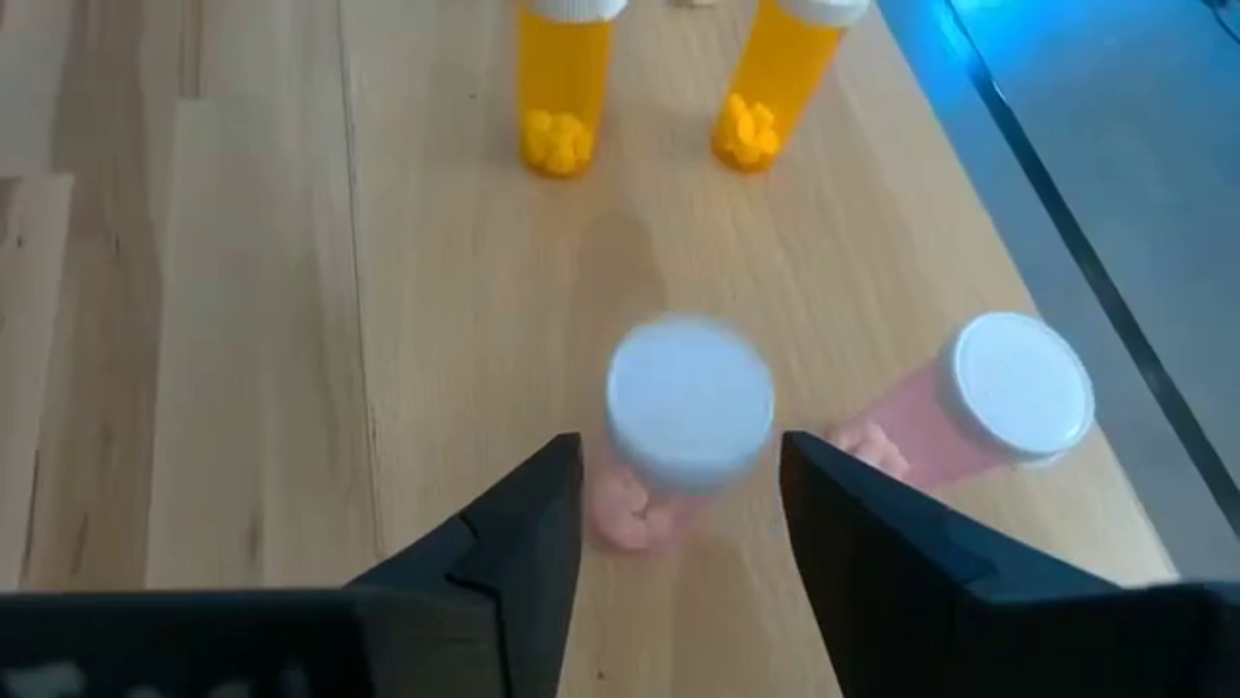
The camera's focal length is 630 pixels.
Question: The yellow bottle near <799, 30> is the target. Does the pink medicine bottle near <992, 410> need to go farther from the camera or closer to it to reach it? Answer with one word.
Answer: farther

Question: In the picture, would the pink medicine bottle near <992, 410> be moved right or left to get to the white cap near <690, 390>?
Answer: left

Question: If the yellow bottle near <799, 30> were picked up and set down at the pink medicine bottle near <992, 410>, which way would it have moved across the image: left or right?
Answer: right

Question: Camera-relative depth: does the white cap near <690, 390> move closer or farther to get to the yellow bottle near <799, 30>?
Answer: farther

Question: Is the width of the white cap near <690, 390> smaller than 50 millimeters?
Answer: Yes

Question: Direction in the image for moving the yellow bottle near <799, 30> to the white cap near <690, 390>? Answer up or down.
Answer: down

Question: In screen terms, is the pink medicine bottle near <992, 410> up or down from the yellow bottle near <799, 30>?
Answer: down

